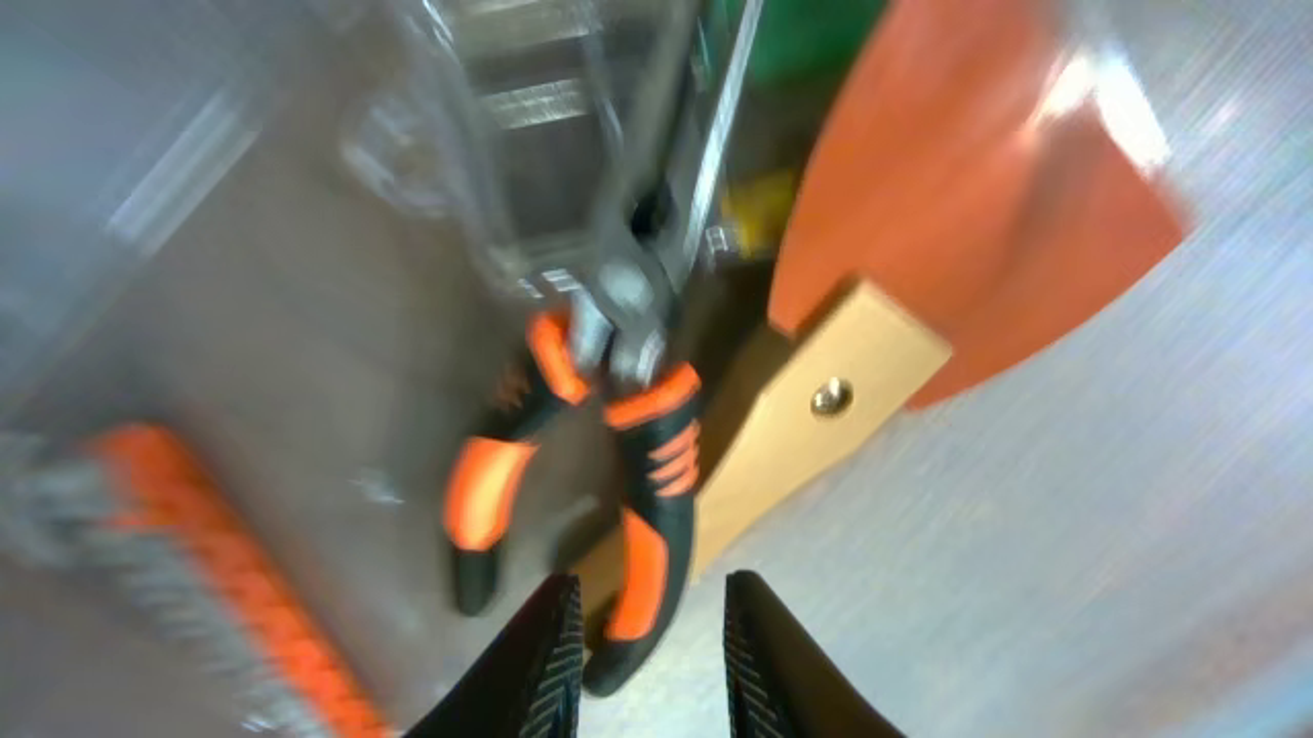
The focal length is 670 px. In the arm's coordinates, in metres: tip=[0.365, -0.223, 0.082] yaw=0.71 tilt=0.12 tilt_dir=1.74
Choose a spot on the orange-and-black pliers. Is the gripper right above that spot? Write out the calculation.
Orange-and-black pliers: pixel (653, 417)
Going straight down, the gripper lands at: (640, 461)
Offset right in the image: about 0.002 m
Offset up in the image: about 0.010 m
Image right, in the arm's axes = (cos(yaw), sin(yaw)) = (cos(0.71), sin(0.71)) = (0.758, 0.652)
Image up, in the arm's axes = (-sin(yaw), cos(yaw)) = (-0.652, 0.758)
Move = offset right * image right + offset up * image up = 0.002 * (0.758, 0.652) + 0.010 * (-0.652, 0.758) = (-0.005, 0.009) m
Target = tip + move = (0.365, -0.223) + (-0.005, 0.009) = (0.360, -0.214) m
Length of the move = sqrt((-0.005)^2 + 0.009^2) = 0.010 m
Lined up (within 0.02 m)? 0.010 < 0.02, so yes
